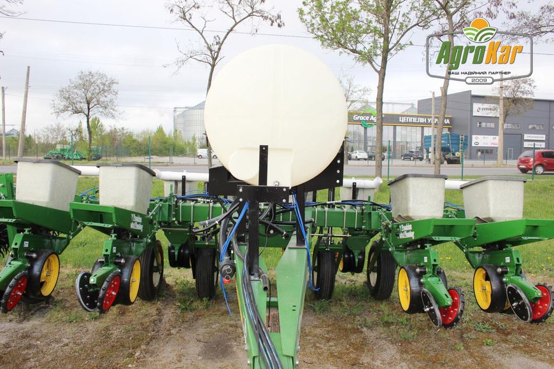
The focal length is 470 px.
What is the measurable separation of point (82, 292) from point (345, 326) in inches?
98.3

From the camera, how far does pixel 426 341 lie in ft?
14.3

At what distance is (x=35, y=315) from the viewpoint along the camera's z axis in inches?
188

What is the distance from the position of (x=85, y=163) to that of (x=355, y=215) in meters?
18.2

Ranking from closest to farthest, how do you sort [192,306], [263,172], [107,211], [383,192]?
[263,172]
[107,211]
[192,306]
[383,192]

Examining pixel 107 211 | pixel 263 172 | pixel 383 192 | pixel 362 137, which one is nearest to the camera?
pixel 263 172

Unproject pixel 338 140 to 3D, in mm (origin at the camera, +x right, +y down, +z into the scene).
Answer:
(386, -278, 2977)

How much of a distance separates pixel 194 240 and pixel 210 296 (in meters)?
0.63

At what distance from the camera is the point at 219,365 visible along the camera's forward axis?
3.81 metres

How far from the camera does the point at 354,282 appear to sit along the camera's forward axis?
20.6 ft

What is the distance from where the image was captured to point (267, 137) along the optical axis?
106 inches

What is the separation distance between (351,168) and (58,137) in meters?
22.9

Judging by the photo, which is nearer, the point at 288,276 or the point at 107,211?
the point at 288,276

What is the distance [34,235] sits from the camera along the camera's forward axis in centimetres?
417

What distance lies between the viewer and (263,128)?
2699mm

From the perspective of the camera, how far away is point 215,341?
4.30 metres

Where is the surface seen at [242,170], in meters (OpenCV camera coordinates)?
(-0.20, -0.08, 2.74)

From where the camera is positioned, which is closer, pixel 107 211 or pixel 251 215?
pixel 251 215

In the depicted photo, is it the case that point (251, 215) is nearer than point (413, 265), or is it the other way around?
point (251, 215)

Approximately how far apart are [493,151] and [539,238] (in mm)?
45439

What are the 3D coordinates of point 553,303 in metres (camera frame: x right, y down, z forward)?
(2.13, 0.92, 3.66)

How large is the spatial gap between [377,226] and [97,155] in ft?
73.9

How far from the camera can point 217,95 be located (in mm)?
2840
